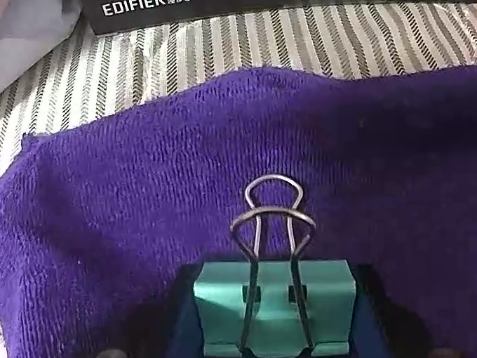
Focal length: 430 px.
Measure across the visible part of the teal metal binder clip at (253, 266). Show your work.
True size: about 4.0 cm
Endpoints: (202, 266), (348, 266)
Size in the image = 348 - 202 = 146 px
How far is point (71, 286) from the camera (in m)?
0.10
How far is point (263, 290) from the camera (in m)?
0.11
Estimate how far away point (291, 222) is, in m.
0.13
